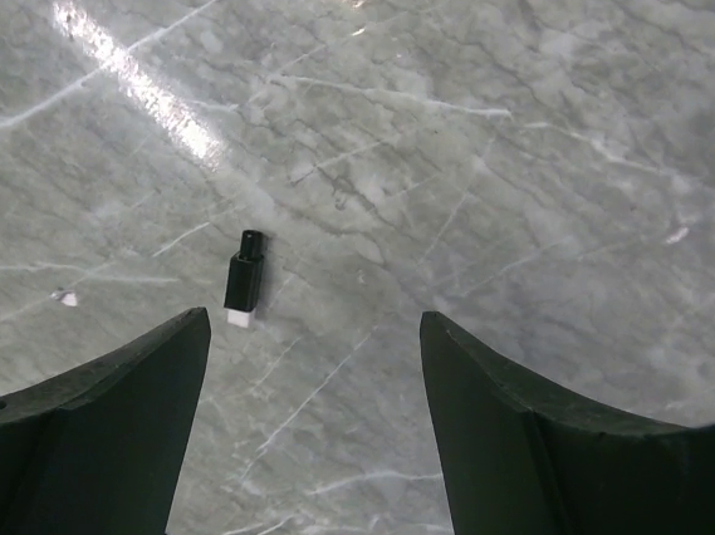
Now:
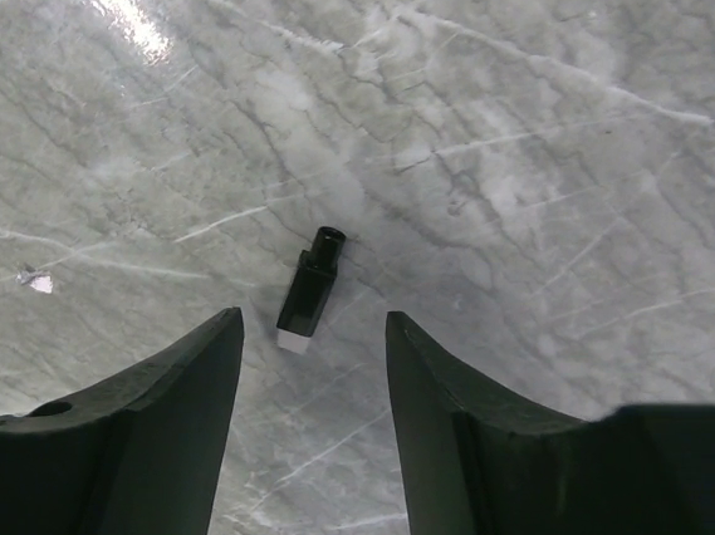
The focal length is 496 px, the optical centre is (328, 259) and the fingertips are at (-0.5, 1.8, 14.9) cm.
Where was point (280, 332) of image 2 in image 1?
[228, 311]
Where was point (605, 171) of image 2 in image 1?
[443, 160]
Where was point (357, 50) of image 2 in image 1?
[249, 106]
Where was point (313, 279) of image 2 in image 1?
[243, 267]
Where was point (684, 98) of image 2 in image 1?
[483, 99]
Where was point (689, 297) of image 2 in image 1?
[545, 250]
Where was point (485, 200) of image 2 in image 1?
[360, 195]
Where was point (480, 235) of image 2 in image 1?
[364, 222]
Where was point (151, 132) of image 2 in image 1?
[128, 181]
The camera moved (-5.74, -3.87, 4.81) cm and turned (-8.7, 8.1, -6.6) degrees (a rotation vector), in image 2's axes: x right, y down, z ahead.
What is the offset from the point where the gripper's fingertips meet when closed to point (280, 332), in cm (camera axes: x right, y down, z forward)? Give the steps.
Match in image 1: (228, 311)
Lens distortion: small
With the camera's turn undone = (228, 311) rotated by (8.7, -8.1, 6.6) degrees = (152, 220)
Disparity in x = 152 - 280 = -128 px
Pixels from centre = 152 - 328 = -176 px
Depth = (focal length * move right - pixels from centre * move ahead) / disparity = (496 * (-5.74) - (-176) * 4.81) / (-128) = (-2847.04 - (-846.56)) / (-128) = -2000.48 / (-128) = 15.6 cm
Right of the camera = (x - centre x) * depth / focal length = (280 - 328) * 15.6 / 496 = -1.5 cm
Down from the camera = (y - centre y) * depth / focal length = (332 - 259) * 15.6 / 496 = 2.3 cm
From the fingertips = (right, down, depth) - fingertips = (-1.5, 2.3, 15.6) - (-0.5, 1.8, 14.9) = (-1.0, 0.5, 0.7) cm
Between the fingers? yes
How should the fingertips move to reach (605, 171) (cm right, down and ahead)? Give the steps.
Match in image 1: (443, 160)
Lens distortion: small
With the camera's turn undone = (443, 160) rotated by (8.7, -8.1, 6.6) degrees = (389, 93)
Disparity in x = 389 - 605 = -216 px
Pixels from centre = 389 - 328 = 61 px
Depth = (focal length * move right - pixels from centre * move ahead) / disparity = (496 * (-5.74) - 61 * 4.81) / (-216) = (-2847.04 - 293.41) / (-216) = -3140.45 / (-216) = 14.5 cm
Right of the camera = (x - centre x) * depth / focal length = (605 - 328) * 14.5 / 496 = 8.1 cm
Down from the camera = (y - centre y) * depth / focal length = (171 - 259) * 14.5 / 496 = -2.6 cm
From the fingertips = (right, down, depth) - fingertips = (8.1, -2.6, 14.5) - (-0.5, 1.8, 14.9) = (8.6, -4.4, -0.4) cm
Between the fingers? no
